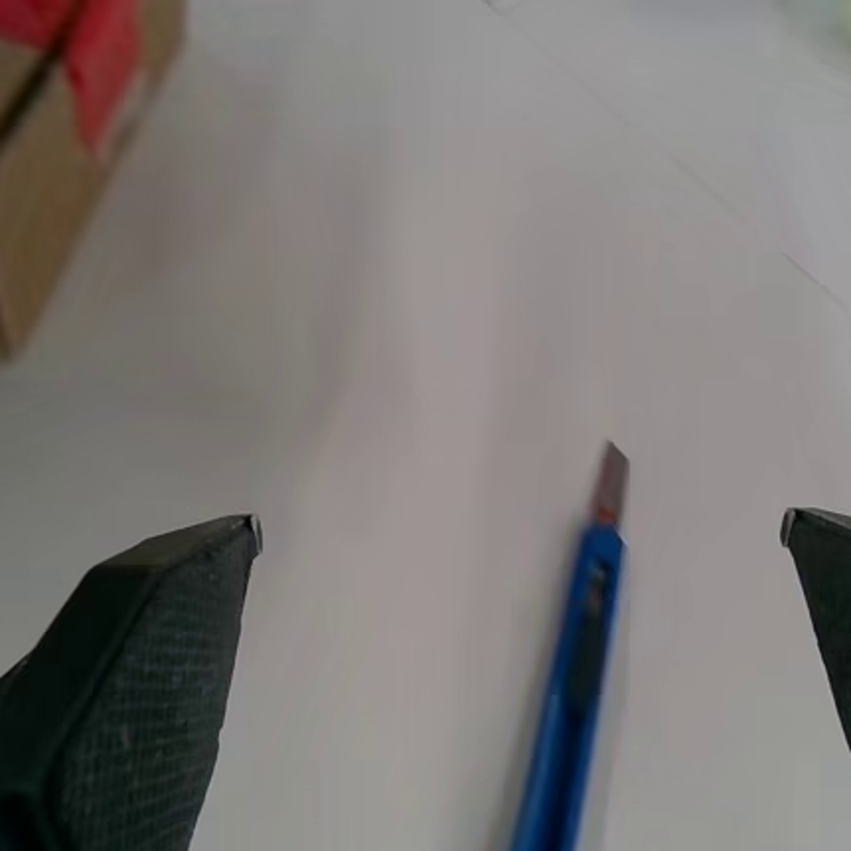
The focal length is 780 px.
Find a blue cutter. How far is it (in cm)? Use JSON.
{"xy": [561, 713], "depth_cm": 18.9}
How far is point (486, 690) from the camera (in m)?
0.199
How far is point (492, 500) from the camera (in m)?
0.227
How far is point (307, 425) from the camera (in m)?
0.222
